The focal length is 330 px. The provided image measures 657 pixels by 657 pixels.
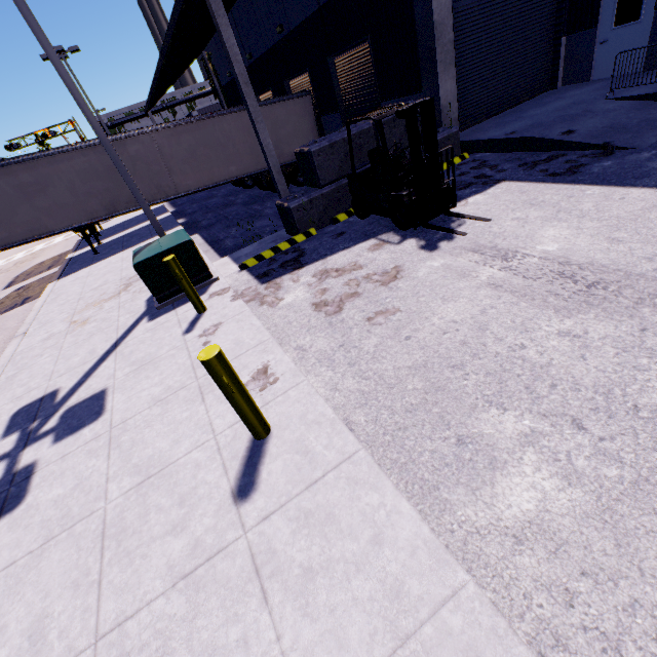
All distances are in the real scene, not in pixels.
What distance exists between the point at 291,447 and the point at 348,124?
684 cm

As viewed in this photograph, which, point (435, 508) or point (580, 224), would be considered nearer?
point (435, 508)

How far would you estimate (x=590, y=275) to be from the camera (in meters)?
4.27

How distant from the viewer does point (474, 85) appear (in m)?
10.9

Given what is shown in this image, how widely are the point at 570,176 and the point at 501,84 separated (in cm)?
698

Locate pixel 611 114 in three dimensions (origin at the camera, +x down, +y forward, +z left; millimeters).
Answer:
(-5513, 8461, -7284)

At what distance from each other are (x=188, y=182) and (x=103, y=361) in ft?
38.3

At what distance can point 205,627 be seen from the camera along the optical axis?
7.66 ft

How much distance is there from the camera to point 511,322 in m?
4.02

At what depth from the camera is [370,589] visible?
87.8 inches

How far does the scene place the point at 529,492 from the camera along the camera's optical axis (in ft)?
8.33

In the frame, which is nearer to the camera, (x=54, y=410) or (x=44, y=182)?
(x=54, y=410)

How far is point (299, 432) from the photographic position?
346 centimetres

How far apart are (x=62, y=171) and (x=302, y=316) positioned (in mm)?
13632

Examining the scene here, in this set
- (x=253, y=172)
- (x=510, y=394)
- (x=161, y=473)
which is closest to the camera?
(x=510, y=394)

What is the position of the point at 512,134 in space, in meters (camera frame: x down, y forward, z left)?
(-5.39, 9.16, -5.14)

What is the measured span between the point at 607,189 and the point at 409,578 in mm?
7199

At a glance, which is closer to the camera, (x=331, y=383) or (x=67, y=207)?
(x=331, y=383)

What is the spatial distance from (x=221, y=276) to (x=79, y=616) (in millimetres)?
6260

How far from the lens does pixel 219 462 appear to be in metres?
3.46

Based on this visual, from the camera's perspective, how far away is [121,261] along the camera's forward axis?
12023mm

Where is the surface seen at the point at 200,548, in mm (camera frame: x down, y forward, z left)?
(1872, 2793, 1087)

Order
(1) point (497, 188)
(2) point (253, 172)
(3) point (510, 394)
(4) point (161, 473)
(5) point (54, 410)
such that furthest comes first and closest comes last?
(2) point (253, 172)
(1) point (497, 188)
(5) point (54, 410)
(4) point (161, 473)
(3) point (510, 394)
